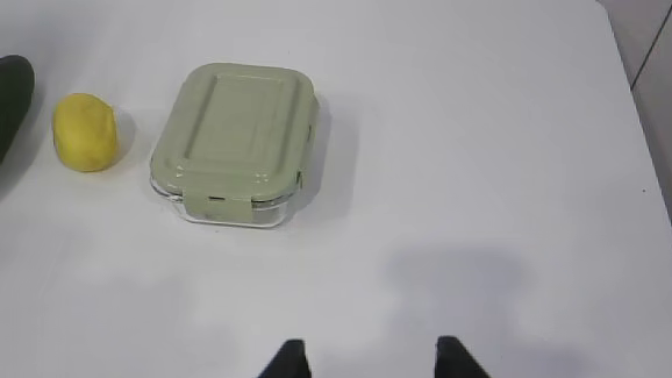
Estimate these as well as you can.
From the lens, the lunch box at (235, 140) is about 41.2 cm away.
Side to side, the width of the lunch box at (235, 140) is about 10.7 cm.
